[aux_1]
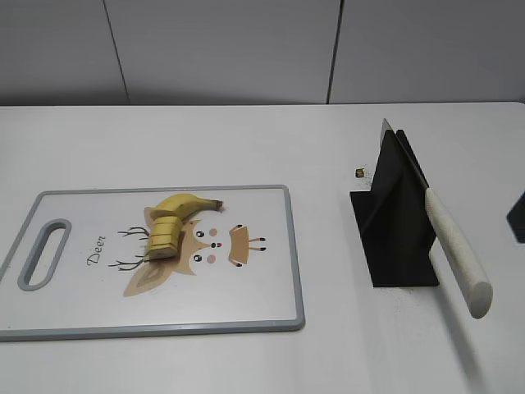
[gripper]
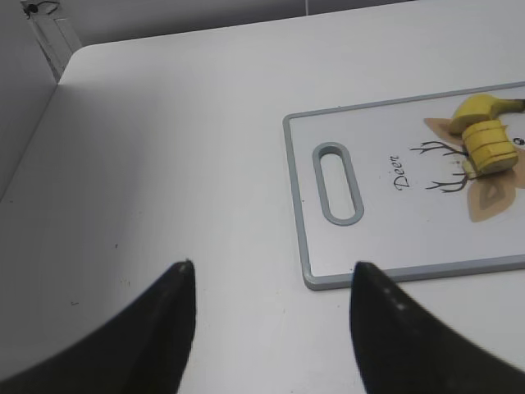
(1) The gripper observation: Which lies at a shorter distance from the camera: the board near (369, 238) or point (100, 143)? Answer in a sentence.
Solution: Comparing the board near (369, 238) with point (100, 143), the nearer to the camera is the board near (369, 238).
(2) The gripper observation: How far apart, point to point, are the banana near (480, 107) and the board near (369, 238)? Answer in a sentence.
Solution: The Euclidean distance from the banana near (480, 107) to the board near (369, 238) measures 0.188 metres.
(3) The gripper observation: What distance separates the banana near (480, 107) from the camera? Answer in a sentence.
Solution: Along the camera's viewing axis, the banana near (480, 107) is 0.418 metres out.
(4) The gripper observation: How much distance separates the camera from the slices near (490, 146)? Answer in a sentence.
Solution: The camera is separated from the slices near (490, 146) by 0.384 metres.
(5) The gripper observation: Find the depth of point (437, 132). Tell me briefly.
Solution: The distance from the camera to point (437, 132) is 0.441 metres.
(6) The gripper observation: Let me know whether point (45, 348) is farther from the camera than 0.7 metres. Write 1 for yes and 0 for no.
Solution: 0
